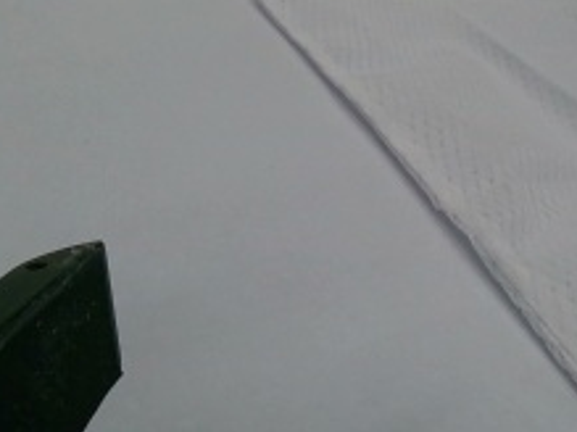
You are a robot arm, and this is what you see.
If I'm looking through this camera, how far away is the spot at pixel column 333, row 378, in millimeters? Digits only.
173

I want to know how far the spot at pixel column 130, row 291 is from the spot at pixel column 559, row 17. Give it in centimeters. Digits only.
43.4

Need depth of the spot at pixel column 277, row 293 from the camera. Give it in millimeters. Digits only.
195

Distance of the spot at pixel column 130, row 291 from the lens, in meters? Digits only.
0.186

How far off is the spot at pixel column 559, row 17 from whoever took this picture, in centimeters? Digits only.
46.4

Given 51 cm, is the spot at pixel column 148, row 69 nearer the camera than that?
yes

